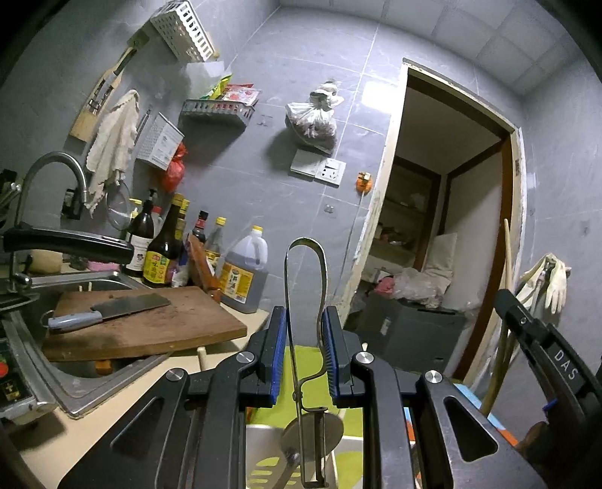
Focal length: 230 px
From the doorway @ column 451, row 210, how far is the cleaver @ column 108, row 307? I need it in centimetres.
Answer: 217.7 cm
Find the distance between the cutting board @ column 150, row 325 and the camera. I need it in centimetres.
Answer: 31.9 cm
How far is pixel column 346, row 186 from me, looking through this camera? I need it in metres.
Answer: 0.731 m
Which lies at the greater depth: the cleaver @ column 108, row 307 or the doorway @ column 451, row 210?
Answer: The doorway
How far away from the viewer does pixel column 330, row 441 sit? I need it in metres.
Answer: 0.102 m
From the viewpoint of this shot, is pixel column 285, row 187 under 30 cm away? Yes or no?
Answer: No
